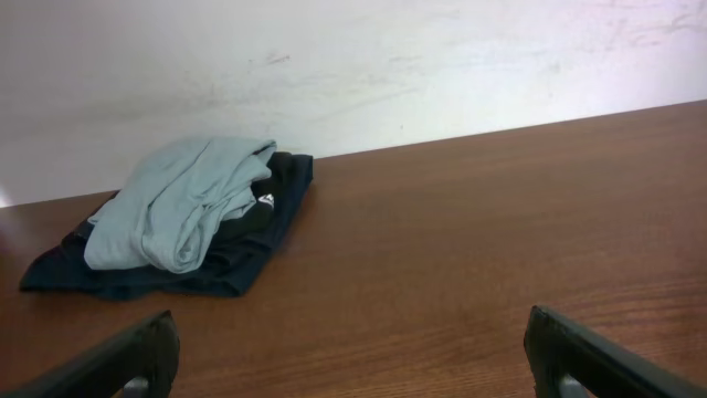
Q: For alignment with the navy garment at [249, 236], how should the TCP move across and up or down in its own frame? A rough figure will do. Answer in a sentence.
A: In the gripper frame, pointing the fingers straight at the navy garment at [249, 236] calls for a shift of 11 cm left and 13 cm down.
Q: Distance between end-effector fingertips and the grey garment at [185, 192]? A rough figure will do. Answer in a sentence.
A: The grey garment at [185, 192] sits 35 cm from the gripper's fingertips.
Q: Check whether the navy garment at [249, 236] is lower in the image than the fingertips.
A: No.
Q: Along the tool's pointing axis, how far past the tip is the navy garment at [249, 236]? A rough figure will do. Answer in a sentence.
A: The approach depth from the fingertips to the navy garment at [249, 236] is about 26 cm.
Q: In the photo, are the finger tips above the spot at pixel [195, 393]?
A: Yes.
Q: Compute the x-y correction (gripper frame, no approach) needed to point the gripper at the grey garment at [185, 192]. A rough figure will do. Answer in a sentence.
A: The alignment correction needed for the grey garment at [185, 192] in the gripper frame is 18 cm left and 9 cm down.
